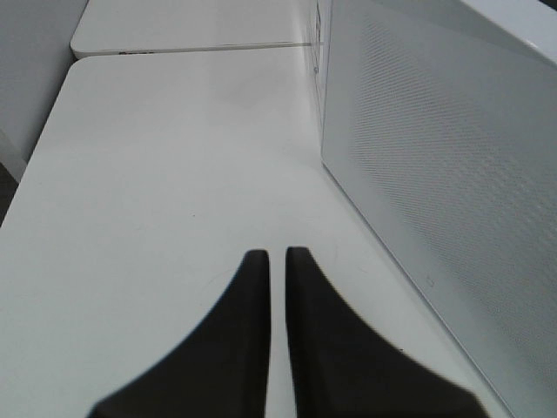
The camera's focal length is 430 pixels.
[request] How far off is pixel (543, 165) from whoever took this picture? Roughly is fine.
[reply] ~8 inches
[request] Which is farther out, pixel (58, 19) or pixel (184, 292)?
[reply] pixel (58, 19)
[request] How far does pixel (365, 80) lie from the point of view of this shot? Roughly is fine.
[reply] ~13 inches
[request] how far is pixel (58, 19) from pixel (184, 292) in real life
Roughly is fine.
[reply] ~18 inches
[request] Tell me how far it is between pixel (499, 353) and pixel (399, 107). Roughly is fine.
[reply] ~8 inches
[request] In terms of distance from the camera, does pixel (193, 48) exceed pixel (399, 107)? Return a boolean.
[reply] true
